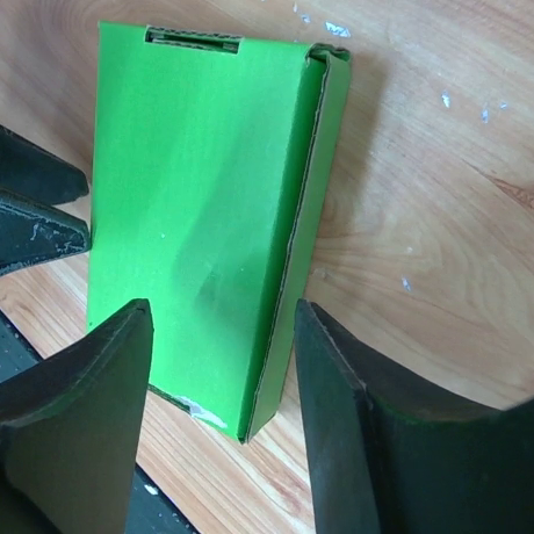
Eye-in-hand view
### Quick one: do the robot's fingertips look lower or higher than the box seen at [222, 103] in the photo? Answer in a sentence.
The robot's fingertips are lower in the photo.

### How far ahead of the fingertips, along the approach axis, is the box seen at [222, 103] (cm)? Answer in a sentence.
Along the gripper's pointing direction, the box seen at [222, 103] lies ahead of the fingertips by 4.2 centimeters.

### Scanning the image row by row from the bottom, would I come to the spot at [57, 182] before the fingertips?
No.

